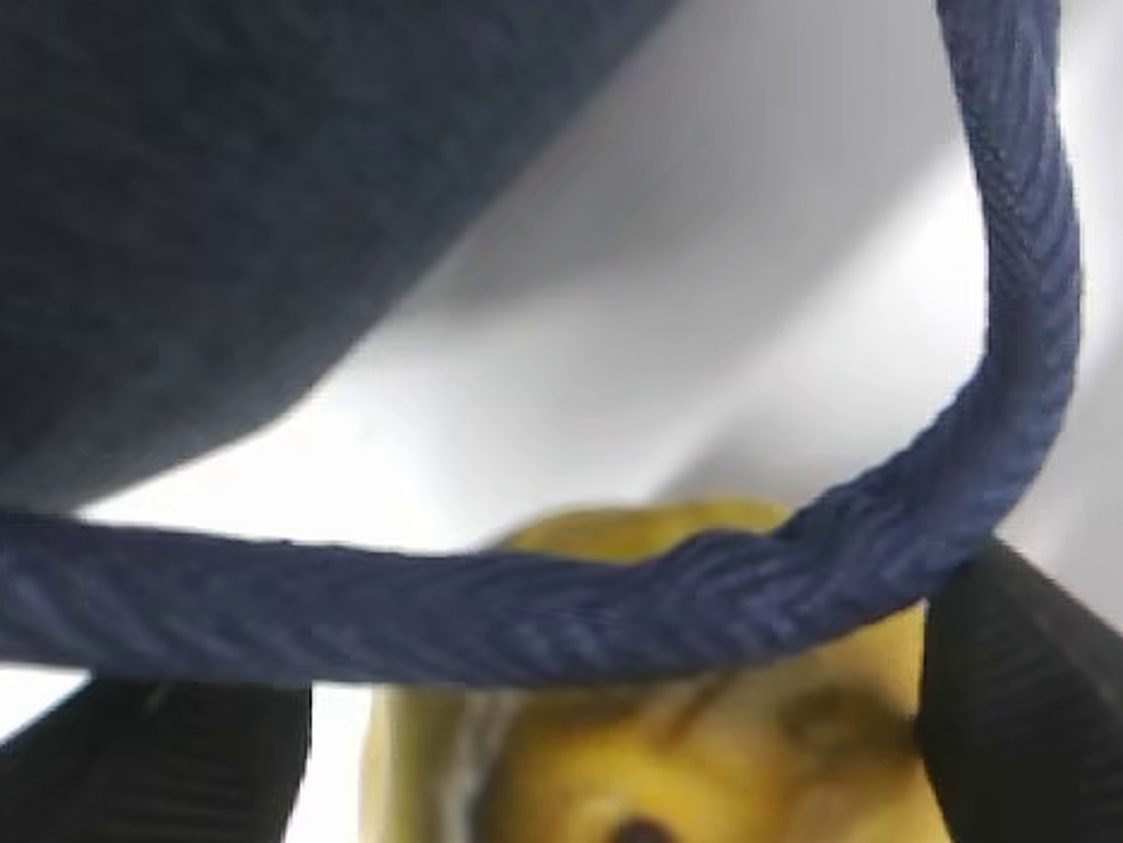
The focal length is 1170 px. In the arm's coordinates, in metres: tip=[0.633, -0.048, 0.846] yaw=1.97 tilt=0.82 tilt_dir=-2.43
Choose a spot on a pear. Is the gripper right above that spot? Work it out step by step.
Pear: pixel (656, 800)
Going straight down, the gripper lands at: (742, 670)
Offset right in the picture ≈ 0.007 m (as if seen from straight overhead; perspective puts the point's pixel left of the landing spot)
Offset up in the picture ≈ -0.018 m
Picture right, in the arm's axes = (cos(yaw), sin(yaw)) = (cos(1.97), sin(1.97)) = (-0.389, 0.921)
Picture up, in the arm's axes = (-sin(yaw), cos(yaw)) = (-0.921, -0.389)
Move = offset right × picture right + offset up × picture up = 0.007 × (-0.389, 0.921) + (-0.018) × (-0.921, -0.389) = (0.014, 0.013) m
Goal = tip + move = (0.633, -0.048) + (0.014, 0.013) = (0.647, -0.035) m
Length of the move = √(0.014² + 0.013²) = 0.019 m
Lined up (within 0.02 m)? 0.019 < 0.02, so yes
